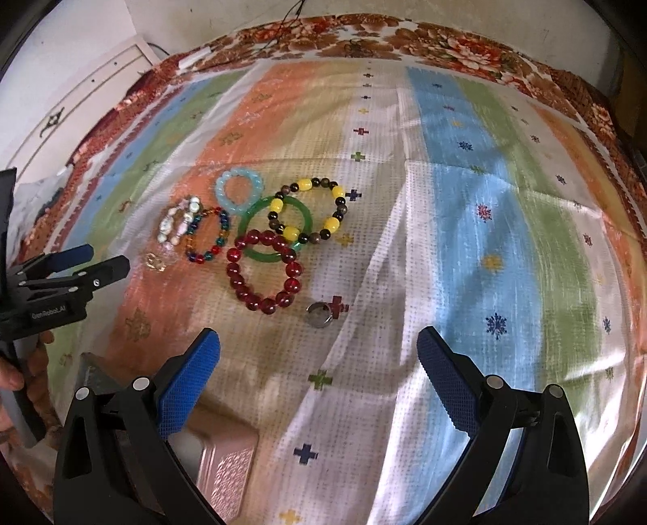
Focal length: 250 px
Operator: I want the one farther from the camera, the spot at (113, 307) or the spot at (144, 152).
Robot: spot at (144, 152)
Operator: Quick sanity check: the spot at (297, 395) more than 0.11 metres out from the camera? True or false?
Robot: true
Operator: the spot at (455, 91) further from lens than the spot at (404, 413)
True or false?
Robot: true
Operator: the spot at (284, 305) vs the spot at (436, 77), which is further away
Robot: spot at (436, 77)
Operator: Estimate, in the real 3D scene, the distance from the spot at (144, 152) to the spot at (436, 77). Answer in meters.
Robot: 0.617
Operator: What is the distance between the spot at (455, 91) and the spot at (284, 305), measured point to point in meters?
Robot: 0.497
